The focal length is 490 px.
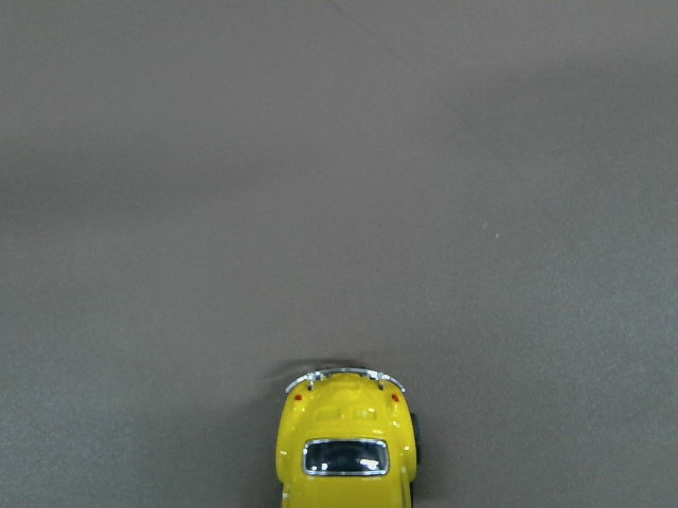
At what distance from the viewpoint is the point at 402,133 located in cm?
19.1

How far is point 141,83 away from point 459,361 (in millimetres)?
167

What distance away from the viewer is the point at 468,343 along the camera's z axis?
18.5 cm

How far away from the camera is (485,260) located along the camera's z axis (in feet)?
0.613

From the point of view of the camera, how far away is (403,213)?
18.9 centimetres

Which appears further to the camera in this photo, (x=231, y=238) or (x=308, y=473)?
(x=231, y=238)

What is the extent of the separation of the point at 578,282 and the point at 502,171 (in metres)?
0.051

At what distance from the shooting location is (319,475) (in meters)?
0.146

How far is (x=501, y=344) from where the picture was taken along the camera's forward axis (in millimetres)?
185

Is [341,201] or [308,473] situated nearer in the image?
[308,473]

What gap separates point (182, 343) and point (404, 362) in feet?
0.282

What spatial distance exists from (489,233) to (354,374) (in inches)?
2.92

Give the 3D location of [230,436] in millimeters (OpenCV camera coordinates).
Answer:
(-42, 71, 188)

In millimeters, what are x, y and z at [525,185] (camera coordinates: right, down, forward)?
(72, -26, 188)

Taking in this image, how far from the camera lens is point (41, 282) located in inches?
7.66

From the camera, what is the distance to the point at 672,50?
18.8 centimetres

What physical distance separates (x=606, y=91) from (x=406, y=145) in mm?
80

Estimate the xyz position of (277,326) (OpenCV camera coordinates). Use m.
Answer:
(-0.024, 0.029, 0.189)

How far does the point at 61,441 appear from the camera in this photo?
0.191 metres

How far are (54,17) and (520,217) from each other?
0.205 meters
